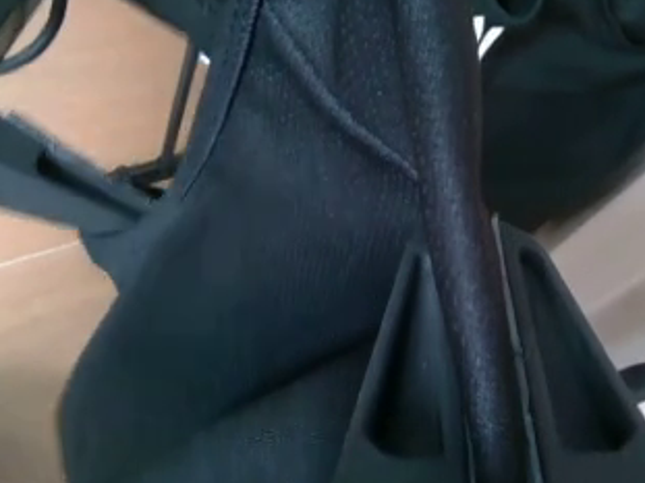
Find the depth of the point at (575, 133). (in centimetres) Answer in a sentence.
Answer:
Along the camera's viewing axis, the point at (575, 133) is 64 cm out.
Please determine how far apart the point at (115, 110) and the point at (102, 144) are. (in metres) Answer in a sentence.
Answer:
The 3D distance between the point at (115, 110) and the point at (102, 144) comes to 0.08 m.
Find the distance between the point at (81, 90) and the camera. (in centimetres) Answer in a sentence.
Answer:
The camera is separated from the point at (81, 90) by 135 cm.
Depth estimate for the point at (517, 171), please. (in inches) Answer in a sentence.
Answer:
The estimated depth of the point at (517, 171) from the camera is 27 in.
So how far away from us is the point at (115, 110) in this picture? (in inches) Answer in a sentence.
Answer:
In this image, the depth of the point at (115, 110) is roughly 53 in.
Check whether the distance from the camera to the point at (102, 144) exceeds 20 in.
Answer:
Yes
